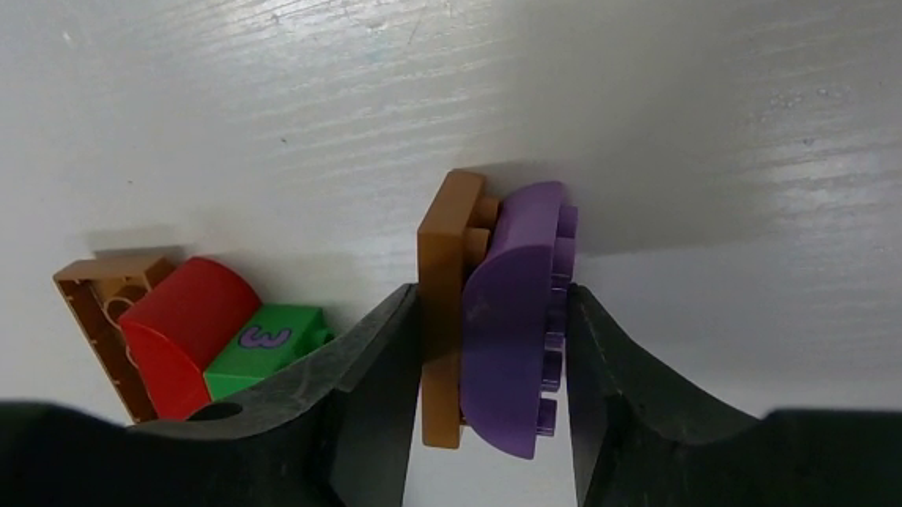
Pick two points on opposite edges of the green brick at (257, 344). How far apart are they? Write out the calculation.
Actual size ≈ 3.4 cm
Opposite edges: (204, 375), (319, 310)
Size in the image = √((319 − 204)² + (375 − 310)²) = 132 px
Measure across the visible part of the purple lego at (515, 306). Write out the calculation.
Actual size ≈ 6.4 cm
Opposite edges: (500, 448), (528, 187)
Size in the image = √((528 − 500)² + (448 − 187)²) = 262 px
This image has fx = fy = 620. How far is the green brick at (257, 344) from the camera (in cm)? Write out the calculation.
Distance = focal length × actual size / size in the image = 620 × 3.4 / 132 = 16.0 cm
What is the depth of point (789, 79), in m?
0.134
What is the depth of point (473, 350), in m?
0.138
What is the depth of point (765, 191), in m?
0.146
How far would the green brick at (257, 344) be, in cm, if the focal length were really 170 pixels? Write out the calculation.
Distance = focal length × actual size / size in the image = 170 × 3.4 / 132 = 4.4 cm
